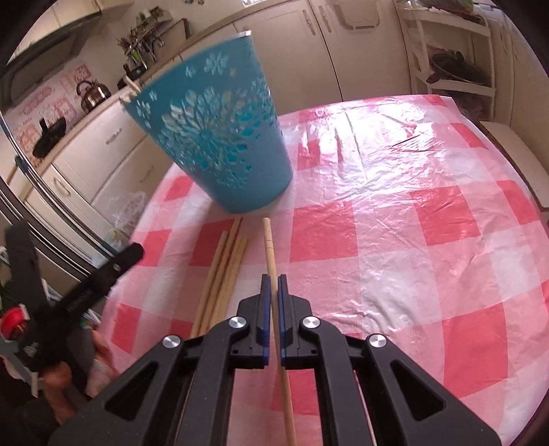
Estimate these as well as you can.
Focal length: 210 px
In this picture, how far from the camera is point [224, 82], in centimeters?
It's about 11.7 cm away.
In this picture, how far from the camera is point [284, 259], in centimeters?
It's about 17.1 cm away.
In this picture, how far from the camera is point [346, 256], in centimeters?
It's about 15.1 cm away.
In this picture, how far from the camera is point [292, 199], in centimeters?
It's about 20.7 cm away.
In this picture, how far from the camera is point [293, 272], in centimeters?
It's about 16.1 cm away.
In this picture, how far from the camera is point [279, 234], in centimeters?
It's about 18.8 cm away.
